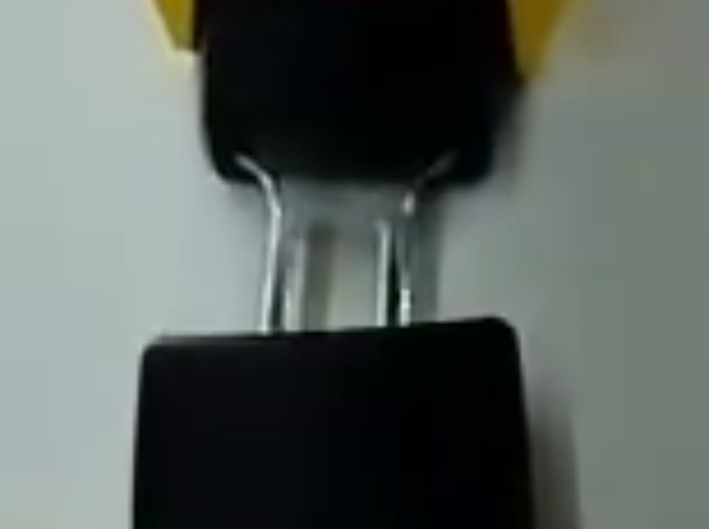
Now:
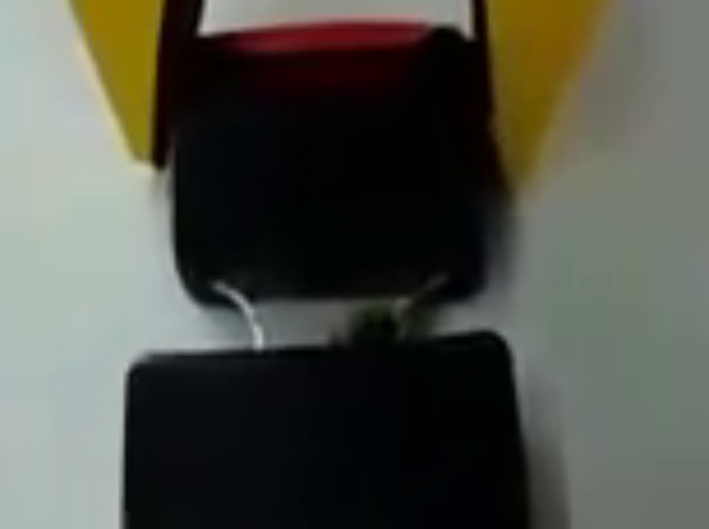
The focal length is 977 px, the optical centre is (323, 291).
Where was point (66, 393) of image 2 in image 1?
[82, 371]
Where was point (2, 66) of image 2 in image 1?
[23, 50]
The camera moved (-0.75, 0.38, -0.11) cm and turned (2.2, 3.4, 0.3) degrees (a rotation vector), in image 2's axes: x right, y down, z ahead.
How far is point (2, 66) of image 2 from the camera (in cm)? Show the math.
In image 1: (23, 50)
Lens distortion: too large to triangulate
Depth by eye ≈ 18.7 cm
